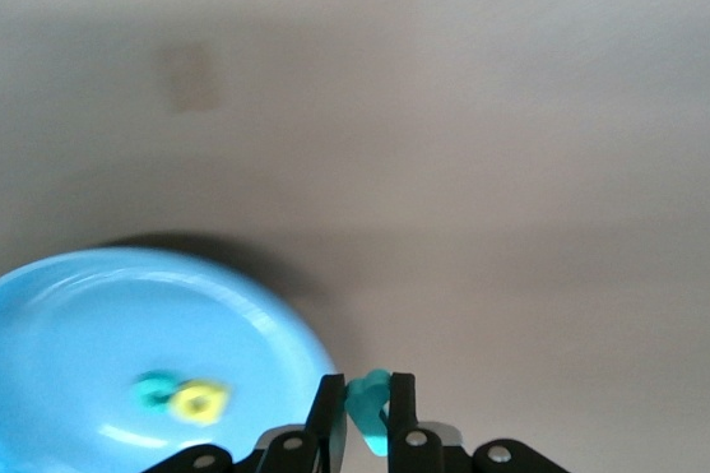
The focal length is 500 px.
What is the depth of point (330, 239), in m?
0.253
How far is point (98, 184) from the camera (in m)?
0.235
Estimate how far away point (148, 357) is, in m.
0.266
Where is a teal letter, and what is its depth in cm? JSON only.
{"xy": [367, 412], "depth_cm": 14.6}
